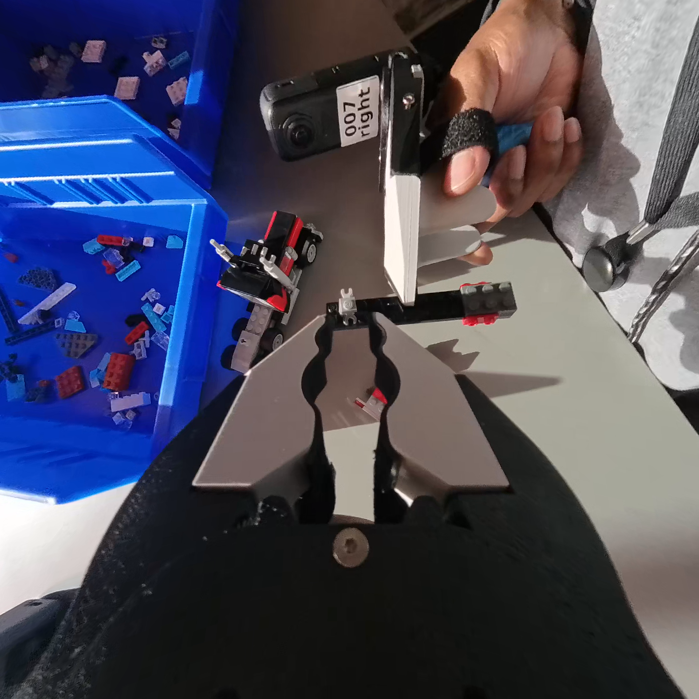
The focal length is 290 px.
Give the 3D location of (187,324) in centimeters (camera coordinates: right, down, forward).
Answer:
(-11.7, -1.8, 21.3)

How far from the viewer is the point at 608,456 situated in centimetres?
20.0

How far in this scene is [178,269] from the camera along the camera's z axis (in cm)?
27.7

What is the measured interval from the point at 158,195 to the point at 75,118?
6.2 centimetres

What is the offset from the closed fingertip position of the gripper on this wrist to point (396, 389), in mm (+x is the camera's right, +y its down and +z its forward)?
(14, 29, -61)

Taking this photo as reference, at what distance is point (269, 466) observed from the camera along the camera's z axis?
68 mm

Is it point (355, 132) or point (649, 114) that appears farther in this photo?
point (355, 132)

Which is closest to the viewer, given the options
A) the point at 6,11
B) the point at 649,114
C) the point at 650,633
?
the point at 649,114

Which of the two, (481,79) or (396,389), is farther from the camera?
(481,79)

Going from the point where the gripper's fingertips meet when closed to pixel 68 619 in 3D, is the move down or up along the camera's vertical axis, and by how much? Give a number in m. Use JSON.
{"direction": "down", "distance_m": 0.059}

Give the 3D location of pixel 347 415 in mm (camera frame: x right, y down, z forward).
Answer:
(-1, 53, 234)

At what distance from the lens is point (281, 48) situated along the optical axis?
295mm

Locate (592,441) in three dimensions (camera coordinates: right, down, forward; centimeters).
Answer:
(16.8, 6.4, 20.3)

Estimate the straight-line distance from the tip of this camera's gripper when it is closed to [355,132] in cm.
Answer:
16.2

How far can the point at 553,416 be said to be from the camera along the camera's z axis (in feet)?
0.685

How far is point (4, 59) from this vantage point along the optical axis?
0.324m

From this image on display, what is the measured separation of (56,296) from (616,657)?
418 mm

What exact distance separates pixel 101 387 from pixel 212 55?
30.6cm

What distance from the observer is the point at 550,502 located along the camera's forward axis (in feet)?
0.199

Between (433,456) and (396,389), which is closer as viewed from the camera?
(433,456)

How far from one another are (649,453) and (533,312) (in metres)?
0.118

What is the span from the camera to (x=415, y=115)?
14.7 centimetres

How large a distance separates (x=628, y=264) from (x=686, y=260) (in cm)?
3.7

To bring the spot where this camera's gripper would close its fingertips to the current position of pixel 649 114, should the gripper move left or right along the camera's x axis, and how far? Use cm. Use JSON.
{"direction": "right", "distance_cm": 14.8}

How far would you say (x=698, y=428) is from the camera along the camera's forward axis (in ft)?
0.655

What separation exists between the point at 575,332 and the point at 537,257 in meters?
0.063

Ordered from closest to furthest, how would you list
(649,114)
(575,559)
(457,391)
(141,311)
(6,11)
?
(575,559)
(457,391)
(649,114)
(141,311)
(6,11)
